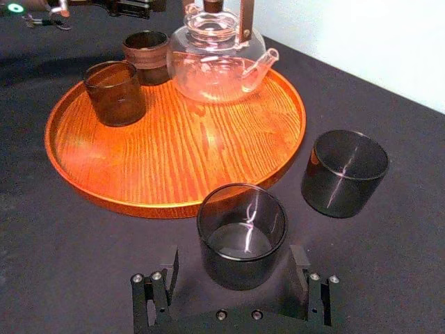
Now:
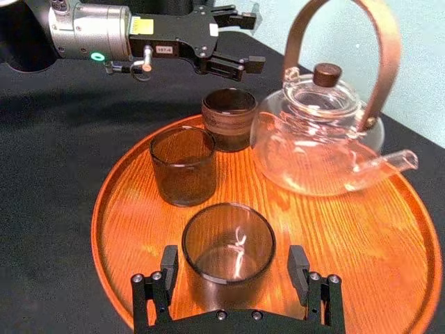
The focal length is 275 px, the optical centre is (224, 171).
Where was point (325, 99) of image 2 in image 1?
[217, 24]
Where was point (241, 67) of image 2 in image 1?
[147, 6]
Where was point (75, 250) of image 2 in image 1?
[36, 169]
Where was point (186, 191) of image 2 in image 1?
[120, 111]
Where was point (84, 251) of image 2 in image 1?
[44, 168]
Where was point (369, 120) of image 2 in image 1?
[245, 32]
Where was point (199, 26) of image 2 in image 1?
out of view
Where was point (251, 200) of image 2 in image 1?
[175, 114]
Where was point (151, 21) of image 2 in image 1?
out of view
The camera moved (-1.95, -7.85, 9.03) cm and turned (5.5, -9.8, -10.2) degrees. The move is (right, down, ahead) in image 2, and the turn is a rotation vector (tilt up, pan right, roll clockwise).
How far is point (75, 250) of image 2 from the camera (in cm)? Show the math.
In image 1: (36, 169)
Lens distortion: small
With the camera's turn undone = (36, 169) rotated by (-5.5, 9.8, 10.2) degrees = (99, 168)
Shift in y = 168 - 250 = -82 px
Pixels from centre = 168 - 171 = -3 px
Depth = (focal length · move down - pixels from centre · move ahead) / shift = (275 · (-7.85) - (-3) · 9.03) / (-82) = (-2158.75 - (-27.09)) / (-82) = -2131.66 / (-82) = 26.0 cm
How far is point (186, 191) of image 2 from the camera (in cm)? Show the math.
In image 1: (120, 111)
Lens distortion: small
With the camera's turn undone = (120, 111) rotated by (-5.5, 9.8, 10.2) degrees = (181, 128)
Shift in y = 128 - 191 = -63 px
Pixels from centre = 128 - 171 = -43 px
Depth = (focal length · move down - pixels from centre · move ahead) / shift = (275 · (-7.85) - (-43) · 9.03) / (-63) = (-2158.75 - (-388.29)) / (-63) = -1770.46 / (-63) = 28.1 cm
